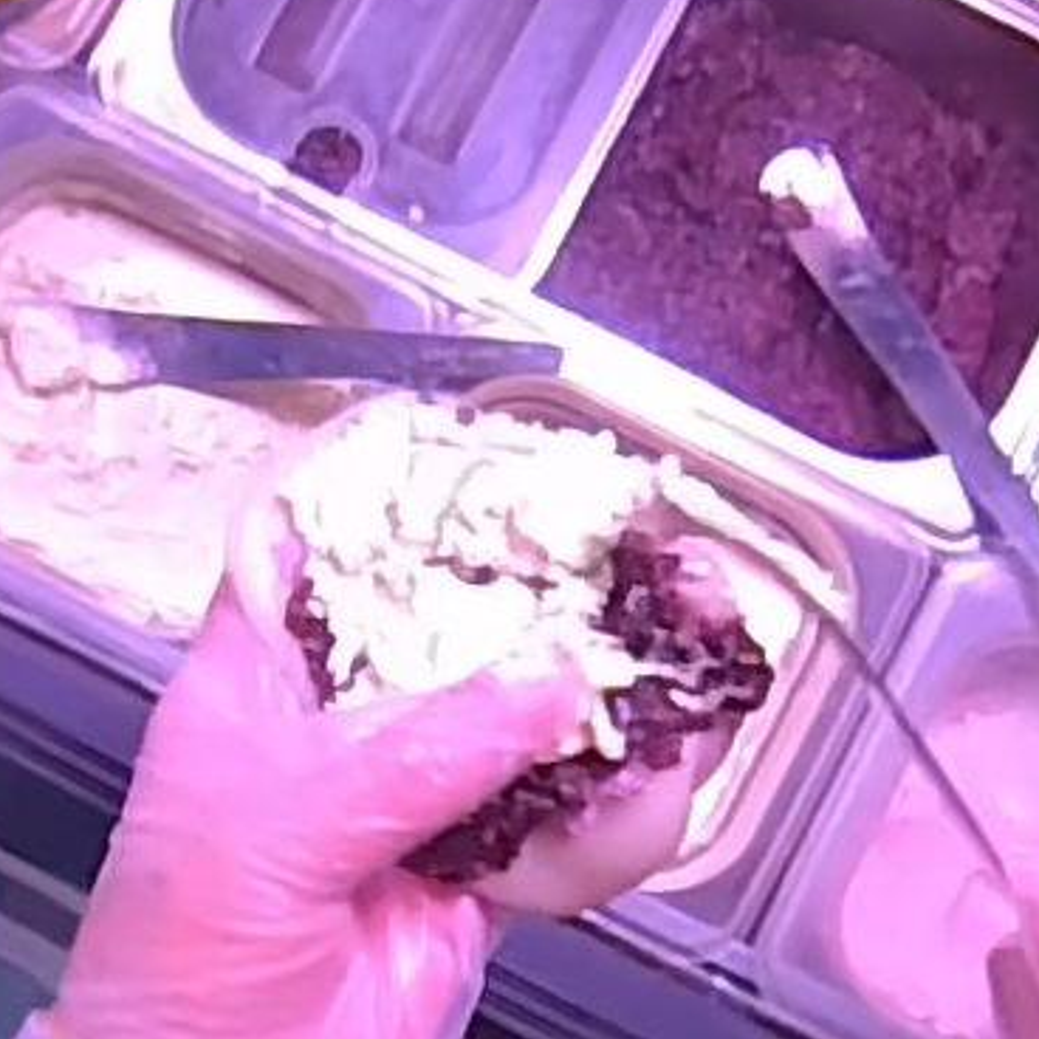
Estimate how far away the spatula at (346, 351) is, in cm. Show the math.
Edge pixels: (79, 335), (560, 370)
True size ≈ 15.9 cm
Size in pixels = √((560 − 79)² + (370 − 335)²) = 482 px
Focal length ≈ 1770 px
Depth = focal length × true size / size in pixels = 1770 × 15.9 / 482 = 58.4 cm
